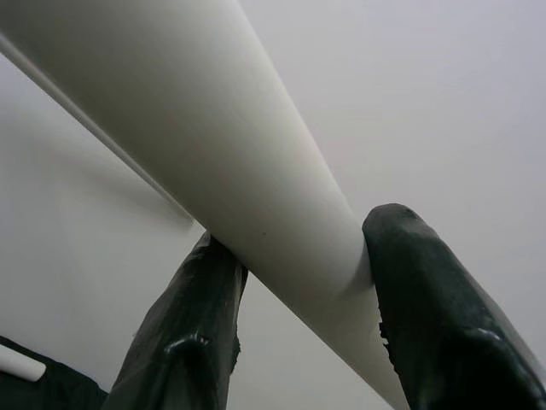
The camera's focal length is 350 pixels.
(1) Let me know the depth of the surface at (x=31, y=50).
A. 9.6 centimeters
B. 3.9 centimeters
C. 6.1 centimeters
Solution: C
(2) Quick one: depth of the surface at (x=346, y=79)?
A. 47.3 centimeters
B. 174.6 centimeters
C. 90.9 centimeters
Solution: A
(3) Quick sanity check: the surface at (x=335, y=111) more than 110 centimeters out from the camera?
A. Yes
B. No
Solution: B
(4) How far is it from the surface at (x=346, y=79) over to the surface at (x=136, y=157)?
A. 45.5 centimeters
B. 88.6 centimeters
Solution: A
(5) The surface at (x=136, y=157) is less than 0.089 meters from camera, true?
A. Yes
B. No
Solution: A
